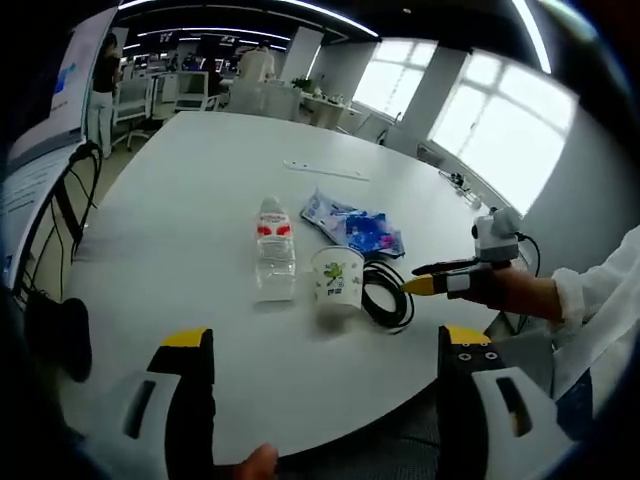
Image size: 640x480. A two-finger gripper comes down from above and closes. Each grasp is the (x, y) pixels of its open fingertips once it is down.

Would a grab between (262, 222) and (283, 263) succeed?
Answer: No

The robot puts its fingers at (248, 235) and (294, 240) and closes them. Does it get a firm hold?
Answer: Yes

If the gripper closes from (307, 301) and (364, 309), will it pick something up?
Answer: Yes

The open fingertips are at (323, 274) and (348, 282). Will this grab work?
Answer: No

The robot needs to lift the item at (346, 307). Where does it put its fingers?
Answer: [[307, 278], [363, 290]]

